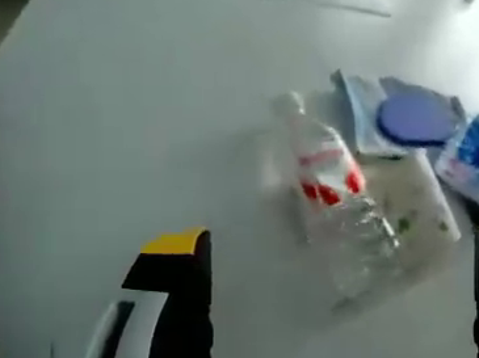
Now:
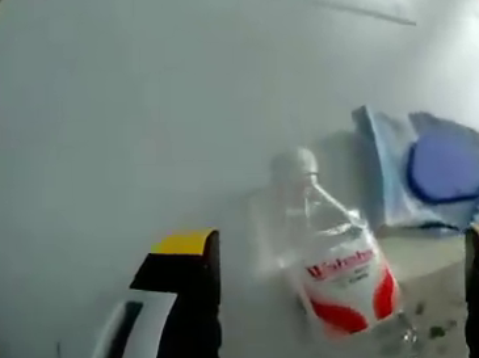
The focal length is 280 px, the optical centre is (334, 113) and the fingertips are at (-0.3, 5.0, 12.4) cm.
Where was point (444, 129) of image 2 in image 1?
[410, 91]
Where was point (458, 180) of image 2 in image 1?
[424, 129]
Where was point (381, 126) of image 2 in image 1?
[355, 86]
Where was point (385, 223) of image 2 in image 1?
[359, 152]
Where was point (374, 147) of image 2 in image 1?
[349, 102]
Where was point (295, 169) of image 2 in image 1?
[289, 105]
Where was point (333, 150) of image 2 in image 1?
[317, 105]
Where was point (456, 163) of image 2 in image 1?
[421, 116]
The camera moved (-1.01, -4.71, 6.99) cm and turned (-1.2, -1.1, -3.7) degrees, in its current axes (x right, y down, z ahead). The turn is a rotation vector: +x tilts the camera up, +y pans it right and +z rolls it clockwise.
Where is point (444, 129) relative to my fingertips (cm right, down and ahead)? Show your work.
Same point in image 1: (410, 91)
Lens distortion: small
With the camera's turn undone = (410, 91) rotated by (1.2, 1.1, 3.7) degrees = (417, 90)
Shift in y = 90 − 129 = -39 px
Pixels from centre = 90 − 113 = -23 px
Depth = (focal length × move down − pixels from centre × move ahead) / shift = (280 × (-4.71) − (-23) × 6.99) / (-39) = (-1318.8 − (-160.77)) / (-39) = -1158.03 / (-39) = 29.7 cm
Right of the camera ≈ 12.3 cm
Down from the camera ≈ 1.8 cm
From the fingertips = (right, down, depth) − fingertips = (12.3, 1.8, 29.7) − (-0.3, 5.0, 12.4) = (12.6, -3.2, 17.3) cm
Between the fingers? no
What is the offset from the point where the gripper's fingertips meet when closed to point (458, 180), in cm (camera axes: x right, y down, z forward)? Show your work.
Same point in image 1: (424, 129)
Lens distortion: too large to triangulate
Depth ≈ 25.6 cm
Right of the camera ≈ 12.5 cm
Down from the camera ≈ 6.7 cm
From the fingertips = (right, down, depth) − fingertips = (12.5, 6.7, 25.6) − (-0.3, 5.0, 12.4) = (12.8, 1.7, 13.2) cm
Between the fingers? no
